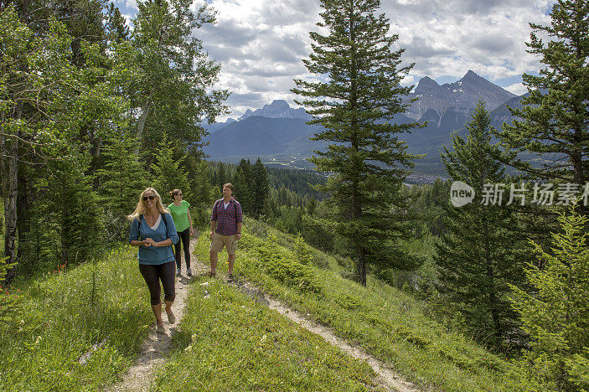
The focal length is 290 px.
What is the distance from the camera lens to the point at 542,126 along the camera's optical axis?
11943 mm

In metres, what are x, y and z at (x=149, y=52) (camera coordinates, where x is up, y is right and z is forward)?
(7.99, -8.04, 16.48)

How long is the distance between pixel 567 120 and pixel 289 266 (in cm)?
1269

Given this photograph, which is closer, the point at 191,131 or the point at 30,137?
the point at 30,137

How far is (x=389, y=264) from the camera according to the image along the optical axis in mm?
15011

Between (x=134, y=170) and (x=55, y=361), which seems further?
(x=134, y=170)

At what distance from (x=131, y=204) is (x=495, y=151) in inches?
721

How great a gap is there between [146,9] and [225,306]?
758 inches

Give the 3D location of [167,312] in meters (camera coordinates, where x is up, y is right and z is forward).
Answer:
(-2.32, -2.50, 5.90)

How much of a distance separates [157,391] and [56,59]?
798 centimetres

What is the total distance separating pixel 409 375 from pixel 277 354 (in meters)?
2.87

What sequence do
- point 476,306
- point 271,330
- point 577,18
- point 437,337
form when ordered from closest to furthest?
point 271,330, point 437,337, point 577,18, point 476,306

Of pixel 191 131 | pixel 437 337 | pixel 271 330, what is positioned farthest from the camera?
pixel 191 131

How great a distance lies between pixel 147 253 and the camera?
5.33 meters

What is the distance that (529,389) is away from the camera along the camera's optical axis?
21.4 feet

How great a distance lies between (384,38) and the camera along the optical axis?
14602 mm

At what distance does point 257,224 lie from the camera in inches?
995

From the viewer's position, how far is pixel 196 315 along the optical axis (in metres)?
6.04

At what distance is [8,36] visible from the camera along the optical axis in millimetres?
5984

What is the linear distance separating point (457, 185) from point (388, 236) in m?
6.63

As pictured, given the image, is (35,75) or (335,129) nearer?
(35,75)

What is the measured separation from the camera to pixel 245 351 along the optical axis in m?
5.00

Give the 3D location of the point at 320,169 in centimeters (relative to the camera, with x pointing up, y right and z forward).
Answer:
(139, 139, 1549)
